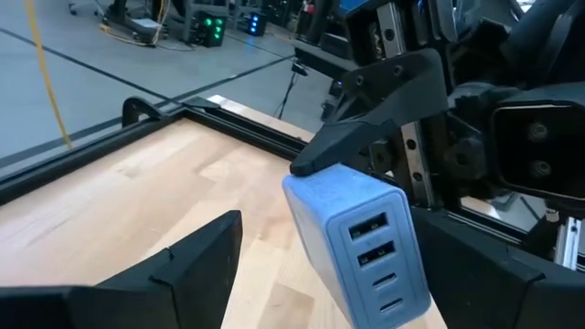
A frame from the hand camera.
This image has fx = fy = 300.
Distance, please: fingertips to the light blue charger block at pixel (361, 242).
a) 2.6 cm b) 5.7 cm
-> a
